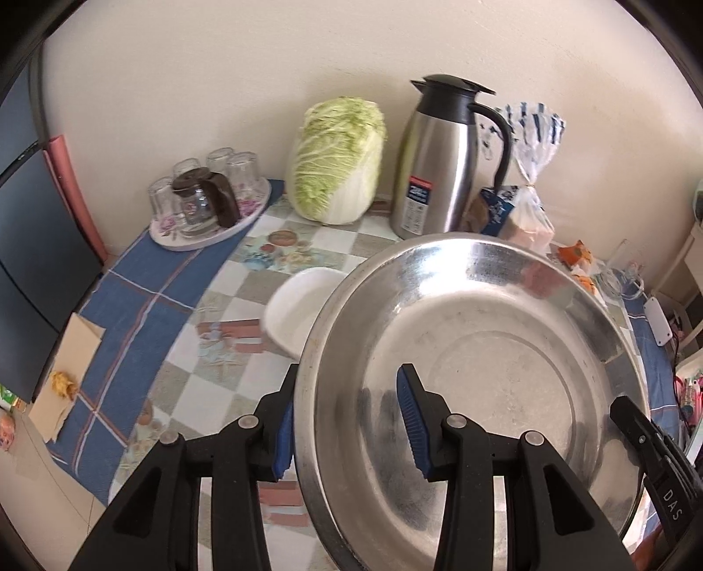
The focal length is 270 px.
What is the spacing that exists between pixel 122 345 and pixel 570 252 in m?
0.809

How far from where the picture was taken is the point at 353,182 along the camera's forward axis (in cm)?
36.1

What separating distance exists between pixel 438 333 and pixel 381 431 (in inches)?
2.73

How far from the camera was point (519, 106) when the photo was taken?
257mm

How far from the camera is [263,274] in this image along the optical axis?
0.379 meters

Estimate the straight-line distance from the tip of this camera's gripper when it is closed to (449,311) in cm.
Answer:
7.9

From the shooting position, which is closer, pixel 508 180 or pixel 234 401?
pixel 234 401

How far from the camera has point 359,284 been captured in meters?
0.133

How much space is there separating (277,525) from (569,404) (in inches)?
10.55

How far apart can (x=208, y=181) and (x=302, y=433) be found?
16.70 inches

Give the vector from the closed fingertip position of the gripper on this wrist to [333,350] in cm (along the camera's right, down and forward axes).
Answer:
(-0.7, -1.3, -1.3)

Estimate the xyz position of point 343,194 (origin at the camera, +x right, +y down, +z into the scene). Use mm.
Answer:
(-10, -157, 373)

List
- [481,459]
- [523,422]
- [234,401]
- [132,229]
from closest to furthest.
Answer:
[481,459] → [523,422] → [234,401] → [132,229]

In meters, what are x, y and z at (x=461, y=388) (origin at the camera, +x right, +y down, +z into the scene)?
(0.061, 0.048, 0.135)

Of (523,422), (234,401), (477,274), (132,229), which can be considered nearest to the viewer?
(523,422)

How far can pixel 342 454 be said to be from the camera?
10.1 cm

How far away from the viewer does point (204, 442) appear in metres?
0.067

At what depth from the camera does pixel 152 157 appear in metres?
0.539

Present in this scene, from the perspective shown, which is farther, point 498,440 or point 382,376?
point 382,376

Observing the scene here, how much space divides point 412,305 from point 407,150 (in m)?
0.283

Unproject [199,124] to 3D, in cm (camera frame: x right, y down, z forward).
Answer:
(-35.8, -41.8, 46.1)

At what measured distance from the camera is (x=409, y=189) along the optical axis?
368 millimetres

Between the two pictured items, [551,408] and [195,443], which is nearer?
[195,443]

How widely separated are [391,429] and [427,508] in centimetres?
4.5

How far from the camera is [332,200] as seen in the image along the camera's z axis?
0.380 m

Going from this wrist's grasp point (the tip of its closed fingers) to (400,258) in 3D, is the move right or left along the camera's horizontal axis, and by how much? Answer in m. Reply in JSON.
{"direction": "right", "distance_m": 0.029}

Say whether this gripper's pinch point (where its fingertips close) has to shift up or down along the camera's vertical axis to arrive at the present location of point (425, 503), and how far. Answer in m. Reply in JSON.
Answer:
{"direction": "down", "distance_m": 0.058}
